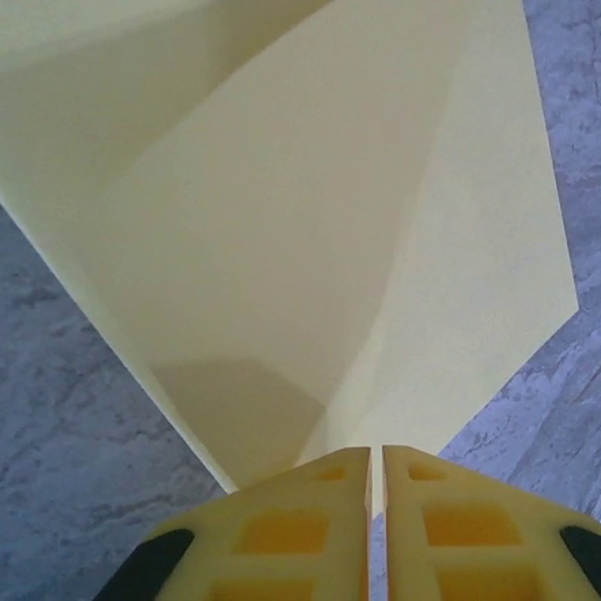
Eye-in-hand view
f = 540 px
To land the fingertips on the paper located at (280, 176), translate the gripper 15 mm left, 50 mm up and 12 mm forward.
